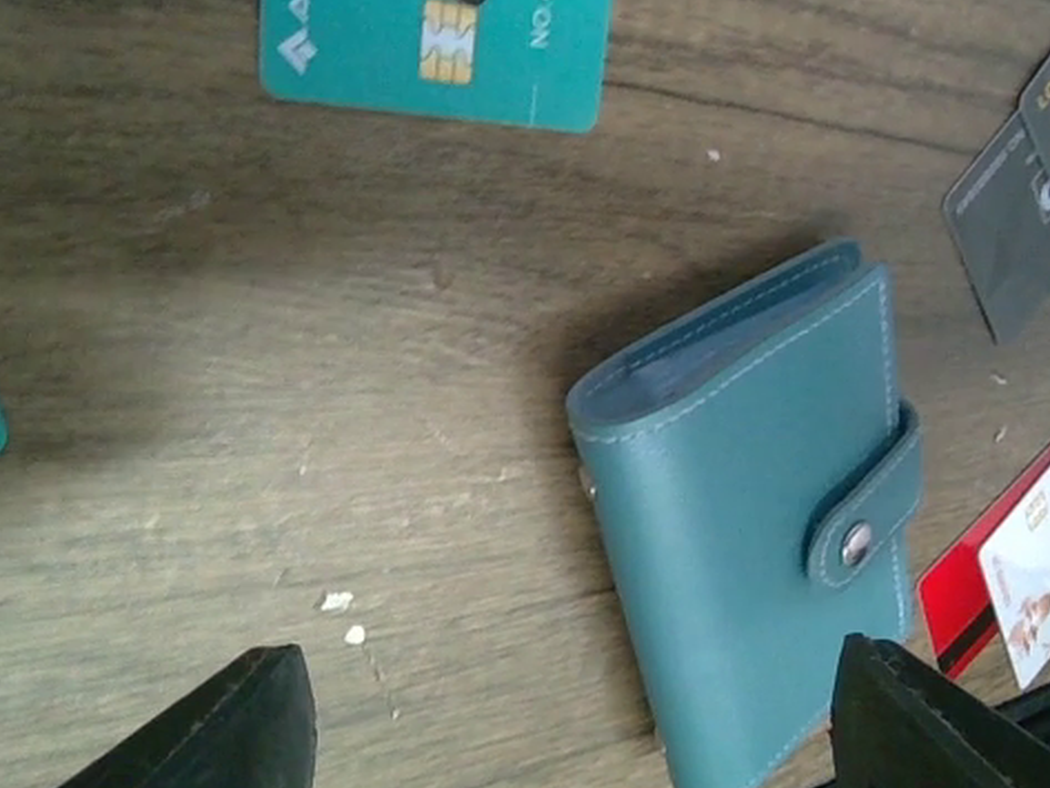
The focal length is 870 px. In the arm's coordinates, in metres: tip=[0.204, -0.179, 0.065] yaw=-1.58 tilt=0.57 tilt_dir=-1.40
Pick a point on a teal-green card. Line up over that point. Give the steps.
Teal-green card: pixel (360, 29)
Where the gripper would land: (379, 486)
Offset right in the image: about 0.002 m
Offset up in the image: about 0.070 m
Image right, in the arm's axes = (cos(yaw), sin(yaw)) = (cos(-1.58), sin(-1.58)) = (-0.009, -1.000)
Image up, in the arm's axes = (-sin(yaw), cos(yaw)) = (1.000, -0.009)
Move = offset right * image right + offset up * image up = 0.002 * (-0.009, -1.000) + 0.070 * (1.000, -0.009) = (0.070, -0.003) m
New position = tip + move = (0.204, -0.179) + (0.070, -0.003) = (0.274, -0.182) m
Length of the move = sqrt(0.070^2 + (-0.003)^2) = 0.070 m
Lined up before the move (within 0.02 m)? 0.070 >= 0.02, so no
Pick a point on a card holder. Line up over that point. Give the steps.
Card holder: pixel (749, 436)
Where the gripper would land: (379, 486)
Offset right in the image: about 0.062 m
Offset up in the image: about 0.002 m
Image right, in the arm's axes = (cos(yaw), sin(yaw)) = (cos(-1.58), sin(-1.58)) = (-0.009, -1.000)
Image up, in the arm's axes = (-sin(yaw), cos(yaw)) = (1.000, -0.009)
Move = offset right * image right + offset up * image up = 0.062 * (-0.009, -1.000) + 0.002 * (1.000, -0.009) = (0.001, -0.062) m
New position = tip + move = (0.204, -0.179) + (0.001, -0.062) = (0.205, -0.241) m
Length of the move = sqrt(0.001^2 + (-0.062)^2) = 0.062 m
Lined up before the move (within 0.02 m)? 0.062 >= 0.02, so no
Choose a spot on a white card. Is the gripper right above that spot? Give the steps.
White card: pixel (1044, 558)
Where the gripper would land: (379, 486)
Offset right in the image: about 0.218 m
Offset up in the image: about -0.085 m
Image right, in the arm's axes = (cos(yaw), sin(yaw)) = (cos(-1.58), sin(-1.58)) = (-0.009, -1.000)
Image up, in the arm's axes = (-sin(yaw), cos(yaw)) = (1.000, -0.009)
Move = offset right * image right + offset up * image up = 0.218 * (-0.009, -1.000) + (-0.085) * (1.000, -0.009) = (-0.087, -0.217) m
New position = tip + move = (0.204, -0.179) + (-0.087, -0.217) = (0.117, -0.396) m
Length of the move = sqrt((-0.087)^2 + (-0.217)^2) = 0.234 m
Lined up (within 0.02 m)? 0.234 >= 0.02, so no
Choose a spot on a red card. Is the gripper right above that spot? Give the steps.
Red card: pixel (955, 602)
Where the gripper would land: (379, 486)
Offset right in the image: about 0.172 m
Offset up in the image: about -0.085 m
Image right, in the arm's axes = (cos(yaw), sin(yaw)) = (cos(-1.58), sin(-1.58)) = (-0.009, -1.000)
Image up, in the arm's axes = (-sin(yaw), cos(yaw)) = (1.000, -0.009)
Move = offset right * image right + offset up * image up = 0.172 * (-0.009, -1.000) + (-0.085) * (1.000, -0.009) = (-0.087, -0.171) m
New position = tip + move = (0.204, -0.179) + (-0.087, -0.171) = (0.117, -0.350) m
Length of the move = sqrt((-0.087)^2 + (-0.171)^2) = 0.192 m
Lined up (within 0.02 m)? 0.192 >= 0.02, so no
